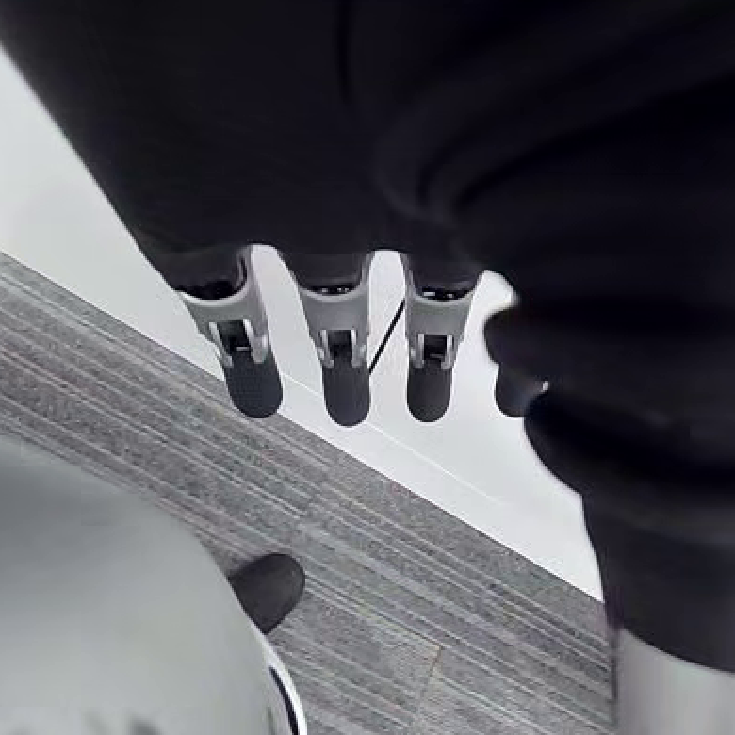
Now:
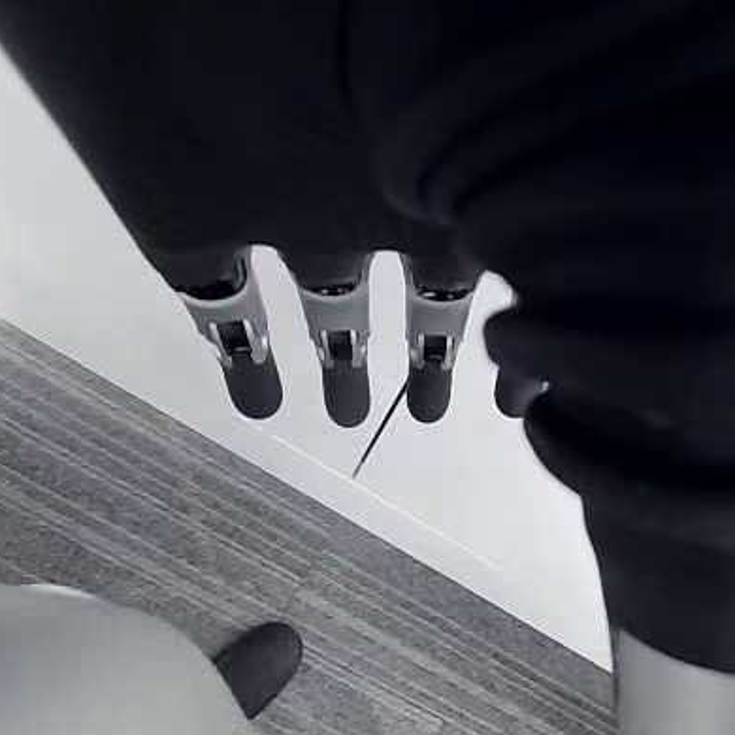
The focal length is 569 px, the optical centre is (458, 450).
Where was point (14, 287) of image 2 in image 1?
[5, 214]
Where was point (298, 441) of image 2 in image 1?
[296, 373]
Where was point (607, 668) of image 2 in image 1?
[601, 600]
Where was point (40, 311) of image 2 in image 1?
[33, 240]
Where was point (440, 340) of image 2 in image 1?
on the gripper
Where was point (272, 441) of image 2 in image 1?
hidden
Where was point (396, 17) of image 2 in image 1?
on the gripper
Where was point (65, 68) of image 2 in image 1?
on the gripper
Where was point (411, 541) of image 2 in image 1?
[410, 475]
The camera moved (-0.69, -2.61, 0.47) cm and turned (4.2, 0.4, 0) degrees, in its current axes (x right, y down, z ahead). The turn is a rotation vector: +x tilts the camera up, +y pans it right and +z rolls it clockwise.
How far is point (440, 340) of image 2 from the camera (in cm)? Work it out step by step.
In image 1: it moves with the camera, so can't triangulate
Depth: about 15.0 cm
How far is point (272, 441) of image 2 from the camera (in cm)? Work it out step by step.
In image 1: hidden, so can't triangulate
Depth: about 59.5 cm
